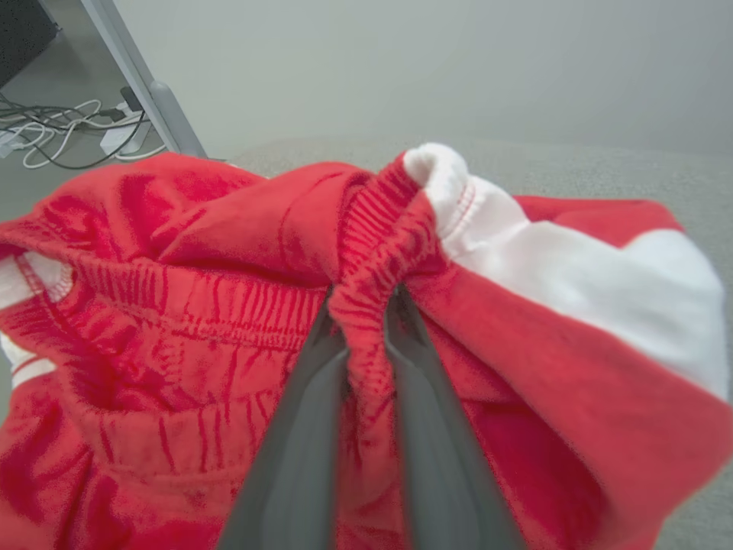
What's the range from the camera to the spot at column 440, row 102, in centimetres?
53.1 centimetres.
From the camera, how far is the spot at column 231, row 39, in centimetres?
54.0 centimetres.
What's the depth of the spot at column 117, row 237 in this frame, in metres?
0.140 metres.
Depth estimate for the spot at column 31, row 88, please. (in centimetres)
124.6 centimetres.
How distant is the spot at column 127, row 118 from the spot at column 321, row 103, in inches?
30.3 inches.
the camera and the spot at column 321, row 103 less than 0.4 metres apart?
No.
